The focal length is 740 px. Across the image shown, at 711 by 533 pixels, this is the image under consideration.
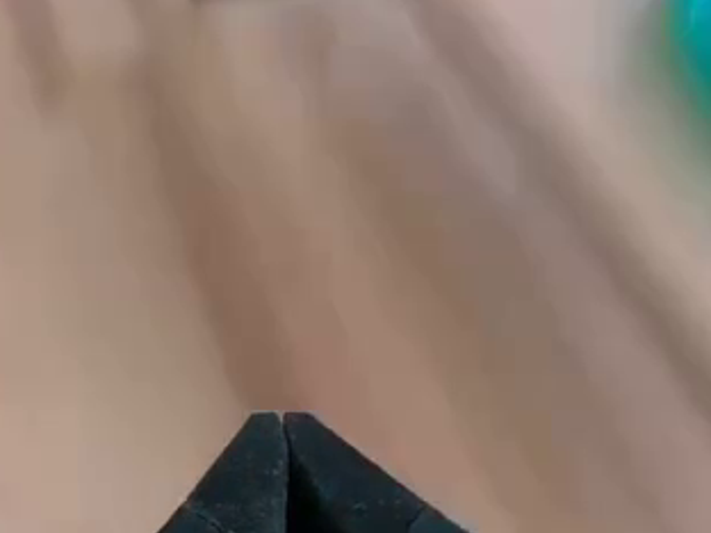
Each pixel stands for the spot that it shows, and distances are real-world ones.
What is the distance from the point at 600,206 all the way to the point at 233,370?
0.222m

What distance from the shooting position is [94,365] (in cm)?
29.7

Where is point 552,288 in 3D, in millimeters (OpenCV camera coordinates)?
(94, 11, 385)

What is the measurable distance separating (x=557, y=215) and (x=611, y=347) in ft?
0.250

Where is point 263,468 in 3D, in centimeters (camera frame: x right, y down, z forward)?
(-1.1, 2.3, 8.2)

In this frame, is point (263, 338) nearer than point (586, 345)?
Yes

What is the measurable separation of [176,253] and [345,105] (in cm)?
13.5

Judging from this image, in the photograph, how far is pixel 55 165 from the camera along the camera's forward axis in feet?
1.139

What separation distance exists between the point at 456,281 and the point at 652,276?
0.345ft

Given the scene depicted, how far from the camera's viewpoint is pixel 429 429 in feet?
1.062

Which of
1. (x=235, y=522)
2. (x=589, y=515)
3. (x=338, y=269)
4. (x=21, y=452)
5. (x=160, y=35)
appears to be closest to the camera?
(x=235, y=522)

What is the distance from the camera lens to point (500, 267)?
15.11 inches

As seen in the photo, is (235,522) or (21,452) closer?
(235,522)

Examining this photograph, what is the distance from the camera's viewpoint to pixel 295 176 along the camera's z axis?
1.246ft

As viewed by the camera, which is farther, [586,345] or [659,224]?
[659,224]

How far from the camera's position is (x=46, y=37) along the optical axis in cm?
39.2

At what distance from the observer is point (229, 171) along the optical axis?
371mm

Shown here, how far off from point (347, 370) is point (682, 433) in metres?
0.154

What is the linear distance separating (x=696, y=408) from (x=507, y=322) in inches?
3.63

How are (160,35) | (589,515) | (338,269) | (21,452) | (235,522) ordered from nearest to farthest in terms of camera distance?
(235,522) < (21,452) < (589,515) < (338,269) < (160,35)

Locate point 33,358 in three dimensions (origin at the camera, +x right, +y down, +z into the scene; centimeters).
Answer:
(-13.6, 3.9, 29.1)

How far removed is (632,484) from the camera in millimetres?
335

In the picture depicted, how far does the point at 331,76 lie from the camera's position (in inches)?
16.69
